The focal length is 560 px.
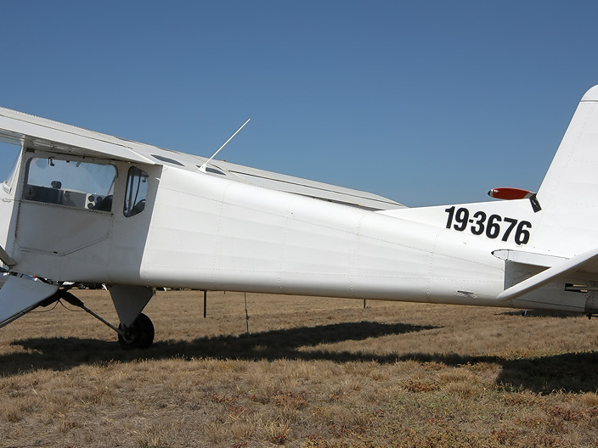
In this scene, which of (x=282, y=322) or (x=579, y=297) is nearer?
(x=579, y=297)

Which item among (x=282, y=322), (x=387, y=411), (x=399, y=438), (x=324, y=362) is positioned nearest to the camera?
(x=399, y=438)

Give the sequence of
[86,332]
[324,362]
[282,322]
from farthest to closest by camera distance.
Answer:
[282,322] → [86,332] → [324,362]

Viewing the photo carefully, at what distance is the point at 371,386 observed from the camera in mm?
6631

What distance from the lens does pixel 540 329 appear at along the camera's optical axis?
507 inches

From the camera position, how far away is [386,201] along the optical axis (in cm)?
1195

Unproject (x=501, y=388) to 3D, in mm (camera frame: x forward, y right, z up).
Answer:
(6412, 2338, -1900)

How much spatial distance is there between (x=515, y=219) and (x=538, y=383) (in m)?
2.00

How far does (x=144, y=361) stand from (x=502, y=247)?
5.39m

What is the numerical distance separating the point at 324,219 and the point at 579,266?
10.5 feet

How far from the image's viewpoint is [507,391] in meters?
6.25

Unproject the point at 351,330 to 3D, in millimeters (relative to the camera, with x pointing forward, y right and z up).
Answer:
(13517, 1268, -2595)

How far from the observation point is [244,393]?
21.0 ft

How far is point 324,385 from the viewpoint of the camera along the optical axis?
6.74 m

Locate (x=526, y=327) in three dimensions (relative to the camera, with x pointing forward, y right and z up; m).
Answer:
(13.60, 5.55, -2.53)

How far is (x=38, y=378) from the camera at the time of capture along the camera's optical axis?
707cm

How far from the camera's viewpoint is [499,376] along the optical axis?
7.09 metres

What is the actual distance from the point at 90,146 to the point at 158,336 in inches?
218

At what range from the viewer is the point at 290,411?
18.0 feet

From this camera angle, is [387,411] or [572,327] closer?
[387,411]

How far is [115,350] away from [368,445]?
22.0 feet

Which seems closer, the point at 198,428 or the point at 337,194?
the point at 198,428

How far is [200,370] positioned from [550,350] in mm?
5984
